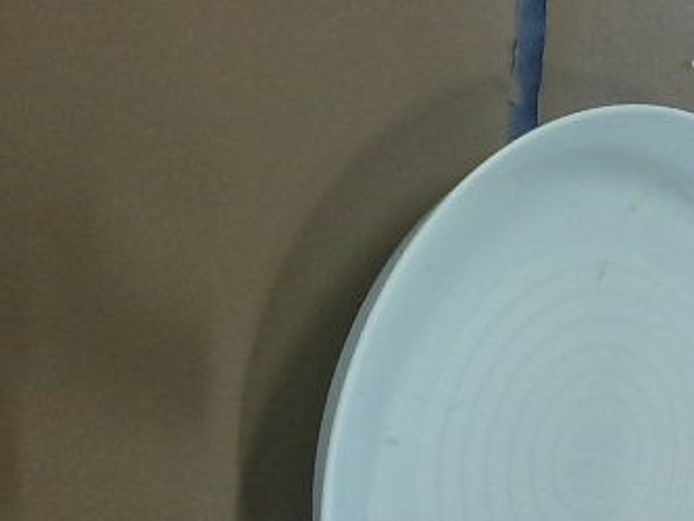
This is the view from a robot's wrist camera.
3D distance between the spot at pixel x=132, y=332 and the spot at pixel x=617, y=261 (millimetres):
134
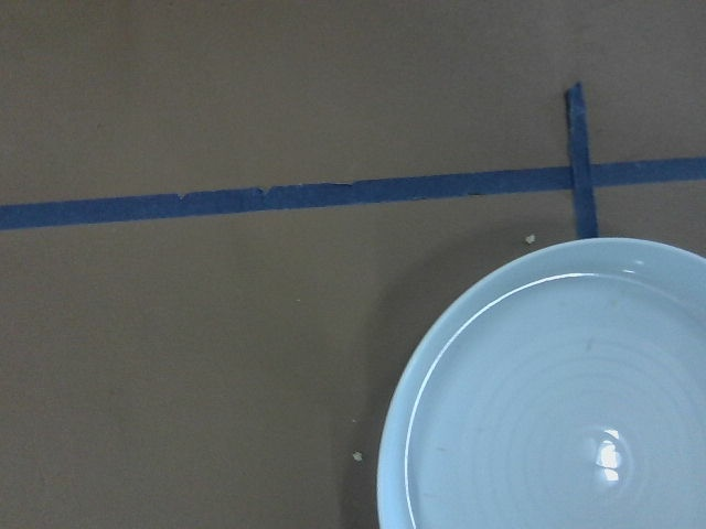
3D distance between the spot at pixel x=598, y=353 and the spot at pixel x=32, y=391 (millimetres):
224
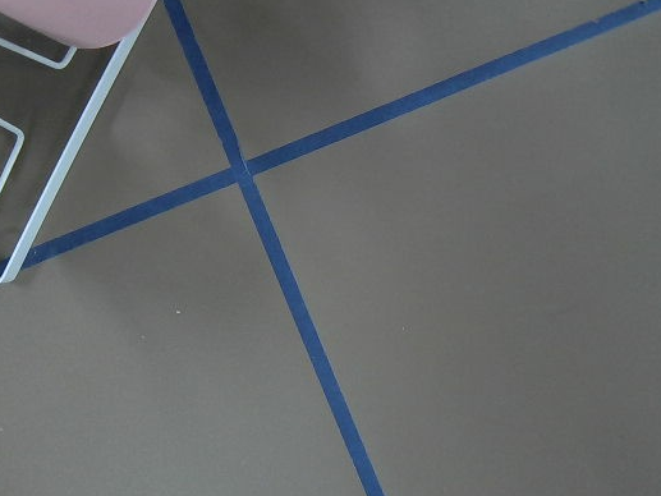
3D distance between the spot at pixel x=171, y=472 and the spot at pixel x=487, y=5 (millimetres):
338
